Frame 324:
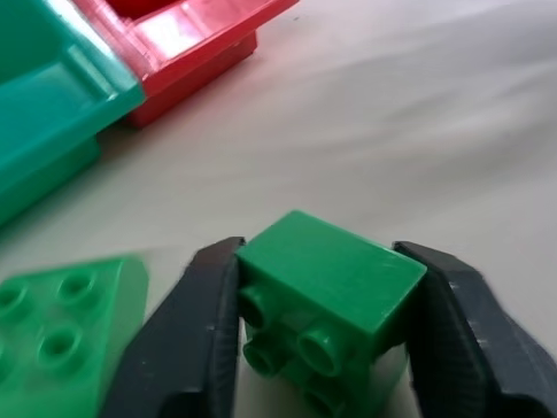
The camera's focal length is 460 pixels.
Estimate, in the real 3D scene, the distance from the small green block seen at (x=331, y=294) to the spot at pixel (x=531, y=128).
133 millimeters
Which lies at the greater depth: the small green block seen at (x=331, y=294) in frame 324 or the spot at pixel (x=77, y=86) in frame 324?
the spot at pixel (x=77, y=86) in frame 324
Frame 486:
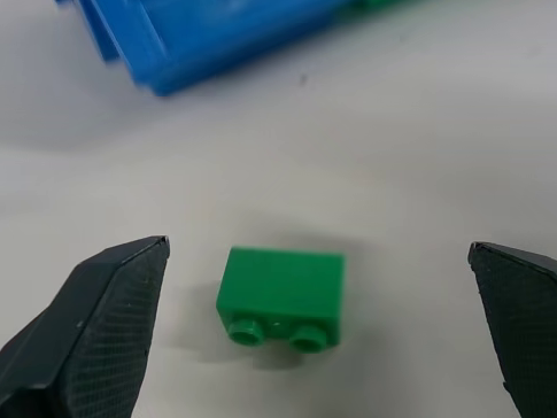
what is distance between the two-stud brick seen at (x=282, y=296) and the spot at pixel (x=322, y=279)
11 millimeters
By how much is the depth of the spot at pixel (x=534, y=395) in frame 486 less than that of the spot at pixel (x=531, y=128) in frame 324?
97 millimeters
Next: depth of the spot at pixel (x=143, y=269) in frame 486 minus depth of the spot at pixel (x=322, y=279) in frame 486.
-26 millimeters
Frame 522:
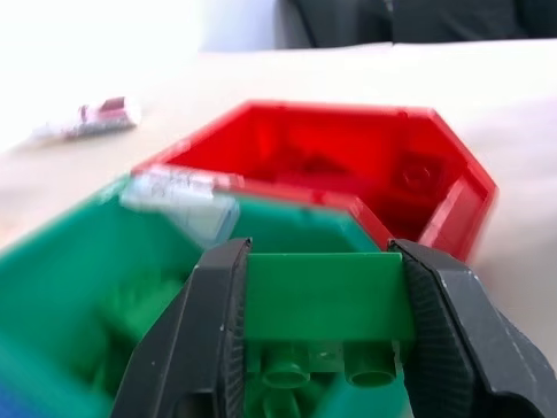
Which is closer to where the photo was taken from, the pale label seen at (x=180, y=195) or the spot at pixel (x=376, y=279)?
the spot at pixel (x=376, y=279)
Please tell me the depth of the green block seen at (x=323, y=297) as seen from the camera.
88 millimeters
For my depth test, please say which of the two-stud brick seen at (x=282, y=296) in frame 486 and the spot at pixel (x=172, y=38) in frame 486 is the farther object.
the spot at pixel (x=172, y=38) in frame 486
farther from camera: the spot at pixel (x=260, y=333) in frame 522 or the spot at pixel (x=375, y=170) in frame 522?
the spot at pixel (x=375, y=170) in frame 522
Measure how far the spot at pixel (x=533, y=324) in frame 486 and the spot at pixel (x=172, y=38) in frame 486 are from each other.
150 millimeters
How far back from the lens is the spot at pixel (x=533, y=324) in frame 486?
75 millimeters
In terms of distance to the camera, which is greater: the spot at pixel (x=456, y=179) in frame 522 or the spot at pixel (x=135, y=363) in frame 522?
the spot at pixel (x=456, y=179) in frame 522
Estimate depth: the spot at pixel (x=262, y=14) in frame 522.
948 millimeters
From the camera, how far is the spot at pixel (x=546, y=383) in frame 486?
70 millimeters
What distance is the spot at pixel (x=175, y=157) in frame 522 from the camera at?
268 millimeters
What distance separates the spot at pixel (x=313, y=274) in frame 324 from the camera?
89 millimeters
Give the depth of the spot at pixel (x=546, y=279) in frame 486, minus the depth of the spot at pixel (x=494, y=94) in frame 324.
-122 millimeters
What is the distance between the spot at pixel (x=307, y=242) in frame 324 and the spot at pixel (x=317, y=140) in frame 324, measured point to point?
95 millimeters
